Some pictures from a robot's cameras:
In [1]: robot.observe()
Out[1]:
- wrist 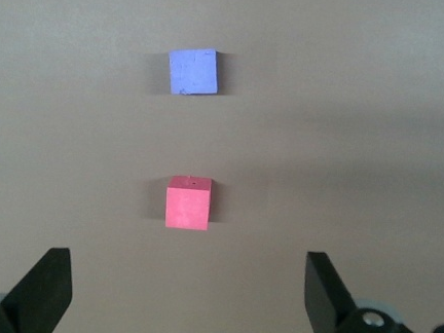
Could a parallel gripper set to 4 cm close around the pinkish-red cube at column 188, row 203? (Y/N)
N

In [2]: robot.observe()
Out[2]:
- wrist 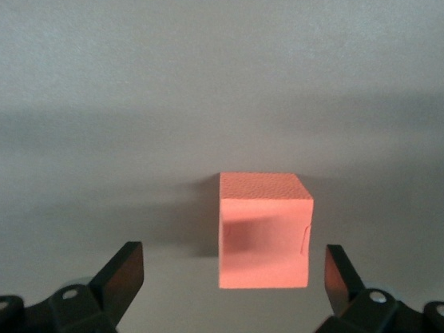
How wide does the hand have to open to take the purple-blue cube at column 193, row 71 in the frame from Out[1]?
Approx. 6.4 cm

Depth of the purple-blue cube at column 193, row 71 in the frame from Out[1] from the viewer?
Approx. 53.2 cm

